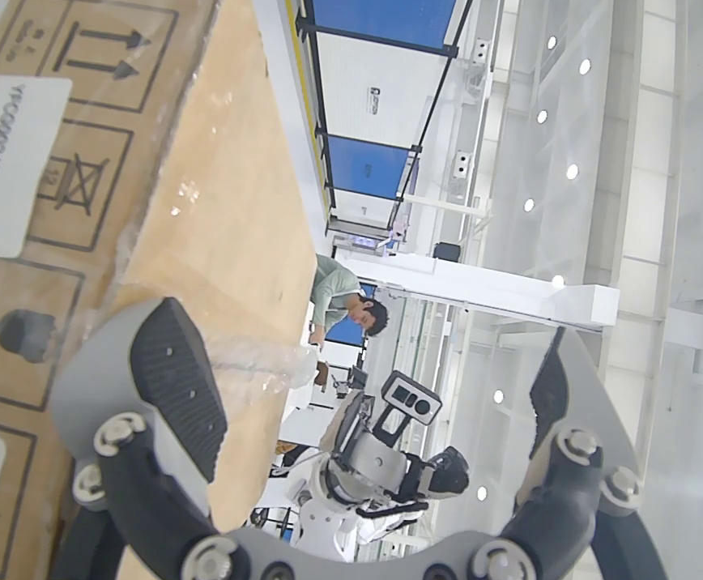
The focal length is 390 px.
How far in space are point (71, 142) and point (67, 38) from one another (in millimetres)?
32

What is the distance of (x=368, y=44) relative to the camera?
2.816 meters

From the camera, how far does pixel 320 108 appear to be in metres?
3.680

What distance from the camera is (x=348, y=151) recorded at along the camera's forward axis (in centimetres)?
428.8

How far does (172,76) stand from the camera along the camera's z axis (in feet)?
0.335

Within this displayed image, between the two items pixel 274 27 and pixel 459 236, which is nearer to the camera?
pixel 274 27

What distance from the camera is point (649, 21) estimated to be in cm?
463.2

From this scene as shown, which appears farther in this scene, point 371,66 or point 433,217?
point 433,217

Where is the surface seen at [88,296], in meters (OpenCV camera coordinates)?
(-0.061, 0.002, 0.090)

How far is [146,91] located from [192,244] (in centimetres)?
4.2

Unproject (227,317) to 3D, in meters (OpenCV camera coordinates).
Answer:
(-0.051, 0.011, 0.161)

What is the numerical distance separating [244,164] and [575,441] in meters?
0.139

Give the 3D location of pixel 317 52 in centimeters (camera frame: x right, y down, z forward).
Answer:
(-25.9, -181.4, 299.9)

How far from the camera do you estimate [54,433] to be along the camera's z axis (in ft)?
0.274

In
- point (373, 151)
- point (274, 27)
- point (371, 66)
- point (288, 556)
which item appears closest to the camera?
point (288, 556)

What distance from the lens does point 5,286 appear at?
0.292 feet

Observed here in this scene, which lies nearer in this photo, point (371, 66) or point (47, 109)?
point (47, 109)

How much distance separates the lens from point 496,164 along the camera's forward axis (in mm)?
6583

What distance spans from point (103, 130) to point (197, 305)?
0.057 meters

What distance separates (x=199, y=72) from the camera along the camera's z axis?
10.4 cm

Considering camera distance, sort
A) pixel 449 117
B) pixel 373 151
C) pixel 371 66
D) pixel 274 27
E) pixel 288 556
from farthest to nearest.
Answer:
1. pixel 449 117
2. pixel 373 151
3. pixel 371 66
4. pixel 274 27
5. pixel 288 556

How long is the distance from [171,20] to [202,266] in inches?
2.72
